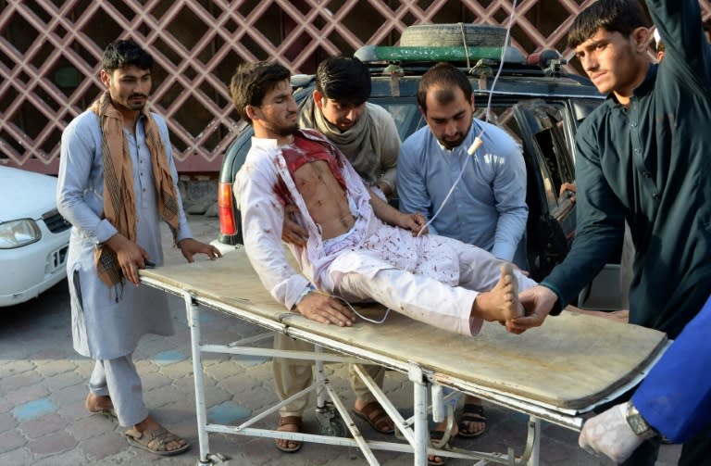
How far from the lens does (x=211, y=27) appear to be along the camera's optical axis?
5.86 meters

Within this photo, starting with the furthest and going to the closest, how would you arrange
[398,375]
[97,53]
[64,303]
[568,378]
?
[97,53] → [64,303] → [398,375] → [568,378]

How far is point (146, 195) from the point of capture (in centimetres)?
265

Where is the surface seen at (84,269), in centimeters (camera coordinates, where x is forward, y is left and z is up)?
(255, 103, -14)

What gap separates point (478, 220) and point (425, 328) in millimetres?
726

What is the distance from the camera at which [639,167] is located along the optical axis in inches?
69.1

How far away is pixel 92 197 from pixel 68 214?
143mm

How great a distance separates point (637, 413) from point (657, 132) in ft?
2.44

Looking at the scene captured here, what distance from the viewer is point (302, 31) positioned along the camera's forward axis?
5.82m

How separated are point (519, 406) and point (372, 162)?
1382mm

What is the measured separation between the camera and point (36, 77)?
604 centimetres

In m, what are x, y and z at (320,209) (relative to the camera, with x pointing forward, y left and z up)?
(2.28, 0.12, 0.08)

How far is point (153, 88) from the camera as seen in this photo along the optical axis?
659cm

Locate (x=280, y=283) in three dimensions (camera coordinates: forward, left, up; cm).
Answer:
(208, 23, -16)

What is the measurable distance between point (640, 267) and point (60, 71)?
616 centimetres

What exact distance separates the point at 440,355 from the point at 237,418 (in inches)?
58.6

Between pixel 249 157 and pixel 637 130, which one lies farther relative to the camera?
pixel 249 157

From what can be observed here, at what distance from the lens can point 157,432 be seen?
266cm

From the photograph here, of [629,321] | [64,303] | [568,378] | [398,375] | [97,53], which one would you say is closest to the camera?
[568,378]

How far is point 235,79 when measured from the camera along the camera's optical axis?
2.29 m

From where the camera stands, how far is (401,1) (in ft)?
18.5

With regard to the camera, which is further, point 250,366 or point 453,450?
point 250,366

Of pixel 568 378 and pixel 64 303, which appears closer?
pixel 568 378
